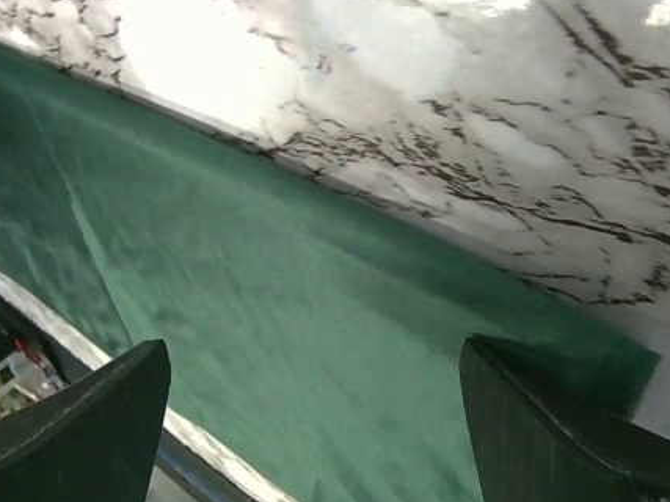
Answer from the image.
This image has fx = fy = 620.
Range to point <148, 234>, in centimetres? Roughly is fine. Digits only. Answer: 24
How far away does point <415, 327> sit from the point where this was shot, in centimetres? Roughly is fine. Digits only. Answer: 16
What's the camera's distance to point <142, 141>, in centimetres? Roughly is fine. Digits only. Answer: 19
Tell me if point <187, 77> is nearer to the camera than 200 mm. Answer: Yes
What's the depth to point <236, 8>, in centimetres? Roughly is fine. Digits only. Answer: 13
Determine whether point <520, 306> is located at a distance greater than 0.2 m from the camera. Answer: No
